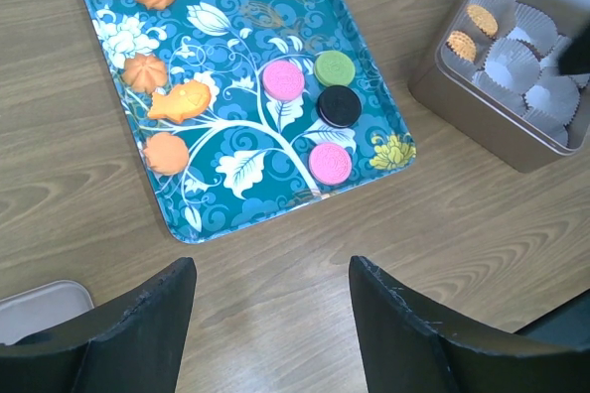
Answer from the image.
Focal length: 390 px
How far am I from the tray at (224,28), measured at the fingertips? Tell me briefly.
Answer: approx 34.1 centimetres
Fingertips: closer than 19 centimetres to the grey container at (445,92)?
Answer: No.
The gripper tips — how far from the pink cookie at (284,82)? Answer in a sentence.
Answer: It measures 29.7 centimetres.
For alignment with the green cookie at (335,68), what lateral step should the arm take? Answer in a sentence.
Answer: My estimate is 6.7 centimetres right.
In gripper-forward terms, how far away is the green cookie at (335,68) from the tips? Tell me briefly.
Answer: Still 30.6 centimetres.
